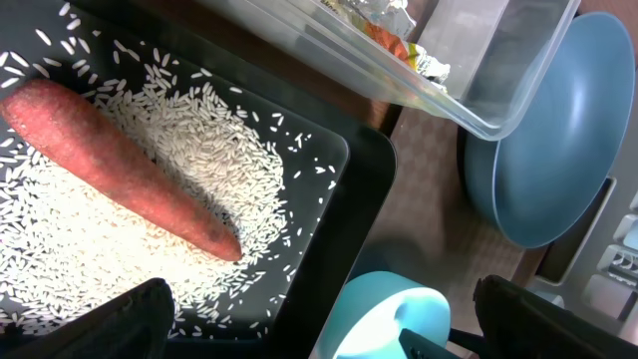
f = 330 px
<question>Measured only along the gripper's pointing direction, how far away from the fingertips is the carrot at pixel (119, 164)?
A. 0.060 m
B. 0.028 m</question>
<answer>A</answer>
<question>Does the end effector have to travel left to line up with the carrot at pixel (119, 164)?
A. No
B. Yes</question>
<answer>B</answer>
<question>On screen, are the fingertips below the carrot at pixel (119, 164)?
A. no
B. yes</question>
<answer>B</answer>
